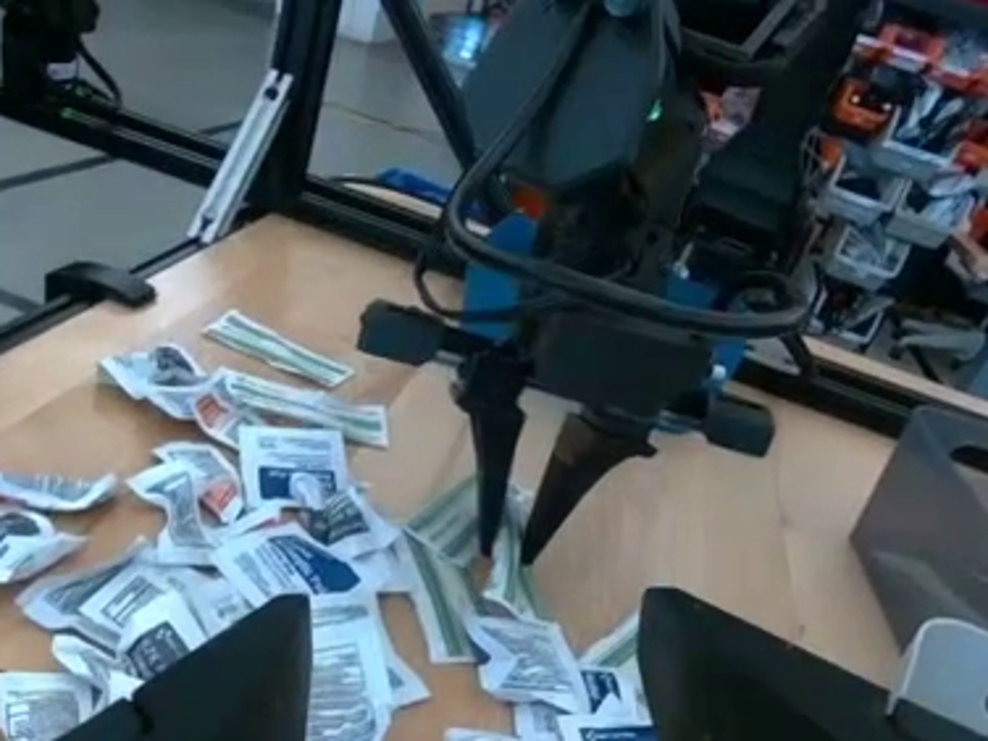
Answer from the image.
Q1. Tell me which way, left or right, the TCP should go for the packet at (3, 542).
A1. Left

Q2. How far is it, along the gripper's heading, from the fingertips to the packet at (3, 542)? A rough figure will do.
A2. 8 inches

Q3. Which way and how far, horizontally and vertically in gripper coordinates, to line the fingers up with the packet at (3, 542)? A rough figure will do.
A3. Left by 6 inches, down by 3 inches

